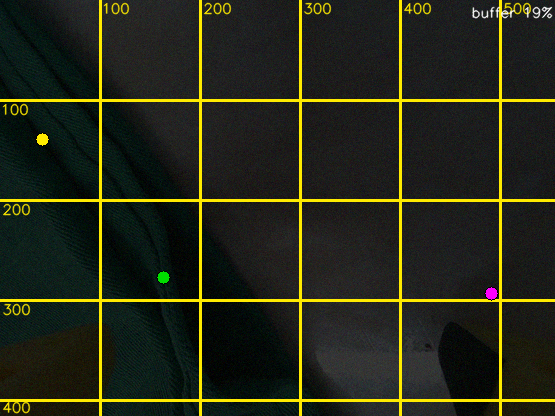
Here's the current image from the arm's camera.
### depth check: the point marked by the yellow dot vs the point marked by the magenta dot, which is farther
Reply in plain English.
The point marked by the yellow dot is more distant.

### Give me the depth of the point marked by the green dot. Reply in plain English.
Around 13 cm.

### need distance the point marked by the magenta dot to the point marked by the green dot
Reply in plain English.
11 cm or so.

